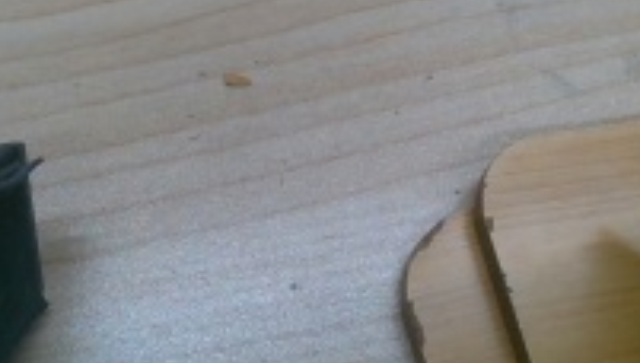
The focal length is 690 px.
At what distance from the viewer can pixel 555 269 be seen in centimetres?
10.2

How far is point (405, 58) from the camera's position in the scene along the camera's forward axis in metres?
0.122

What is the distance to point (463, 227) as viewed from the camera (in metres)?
0.106

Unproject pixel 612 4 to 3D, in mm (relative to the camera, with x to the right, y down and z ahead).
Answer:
(56, -34, 133)

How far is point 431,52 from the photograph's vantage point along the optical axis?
0.403 feet

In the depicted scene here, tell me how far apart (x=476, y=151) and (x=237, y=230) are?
0.042m

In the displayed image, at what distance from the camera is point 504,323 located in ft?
0.329

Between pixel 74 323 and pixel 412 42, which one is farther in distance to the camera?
pixel 412 42

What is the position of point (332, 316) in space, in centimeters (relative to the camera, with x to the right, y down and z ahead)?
(0.2, 1.9, 10.1)

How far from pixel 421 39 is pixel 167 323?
0.215 ft

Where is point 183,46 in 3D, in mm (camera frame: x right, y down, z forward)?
(-24, -23, 117)

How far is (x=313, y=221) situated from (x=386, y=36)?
0.125 feet

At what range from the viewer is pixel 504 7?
12.9cm

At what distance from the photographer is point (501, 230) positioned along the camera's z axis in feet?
0.340

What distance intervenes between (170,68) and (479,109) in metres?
0.053

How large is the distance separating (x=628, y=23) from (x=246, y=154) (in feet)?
0.255

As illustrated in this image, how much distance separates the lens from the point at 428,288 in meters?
0.101

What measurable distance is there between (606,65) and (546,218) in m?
0.038

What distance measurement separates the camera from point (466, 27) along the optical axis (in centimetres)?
12.6

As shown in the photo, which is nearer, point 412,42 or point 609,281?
point 609,281
